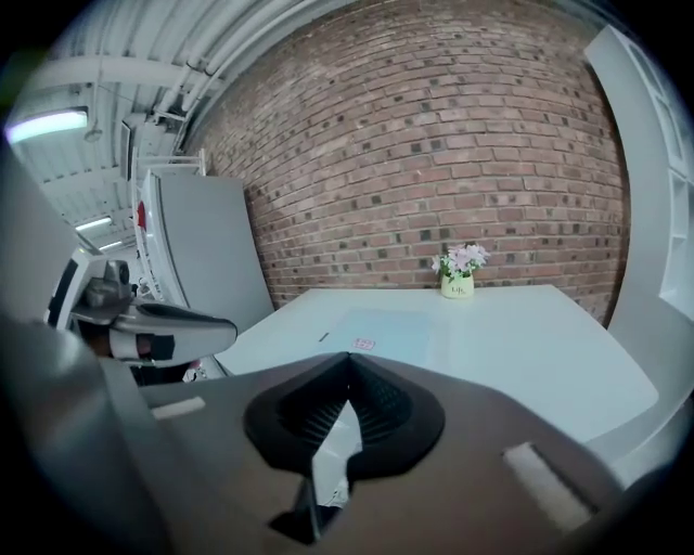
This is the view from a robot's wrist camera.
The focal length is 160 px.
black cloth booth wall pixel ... Not in the image.
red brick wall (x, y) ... (434, 141)
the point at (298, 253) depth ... 89.4 centimeters.
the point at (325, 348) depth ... 34.5 centimeters.
